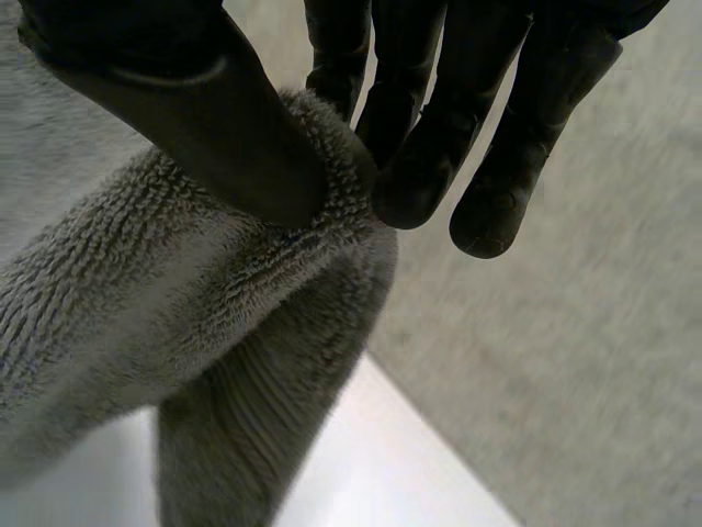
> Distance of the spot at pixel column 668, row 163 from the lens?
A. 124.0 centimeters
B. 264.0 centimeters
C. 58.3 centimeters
C
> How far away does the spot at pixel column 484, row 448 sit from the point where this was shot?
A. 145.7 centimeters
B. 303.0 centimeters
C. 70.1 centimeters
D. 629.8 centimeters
C
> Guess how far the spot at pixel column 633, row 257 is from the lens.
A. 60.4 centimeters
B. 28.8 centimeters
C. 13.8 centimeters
A
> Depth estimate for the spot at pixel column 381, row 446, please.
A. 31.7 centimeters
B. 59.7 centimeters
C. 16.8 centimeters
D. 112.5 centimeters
B
